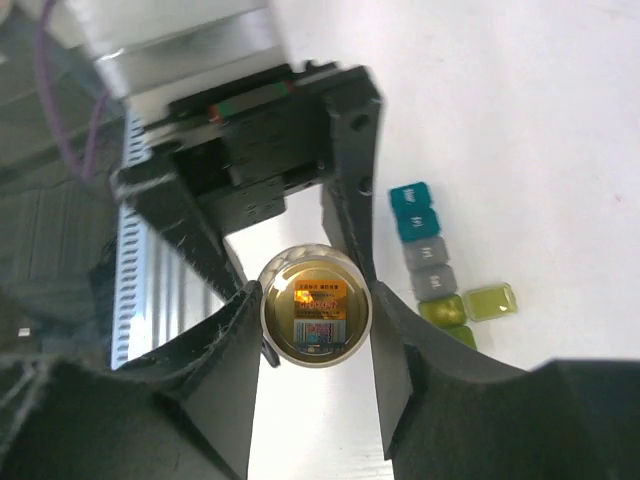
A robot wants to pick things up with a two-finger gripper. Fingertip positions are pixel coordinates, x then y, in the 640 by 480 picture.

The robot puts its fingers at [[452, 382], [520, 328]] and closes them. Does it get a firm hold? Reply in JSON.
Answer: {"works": false, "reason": "misses"}

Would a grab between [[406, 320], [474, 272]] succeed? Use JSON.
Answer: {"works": true}

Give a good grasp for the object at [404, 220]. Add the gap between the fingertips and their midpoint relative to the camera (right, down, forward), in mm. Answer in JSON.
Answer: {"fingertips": [[396, 284], [456, 244]], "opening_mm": 71, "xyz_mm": [104, 21, 384]}

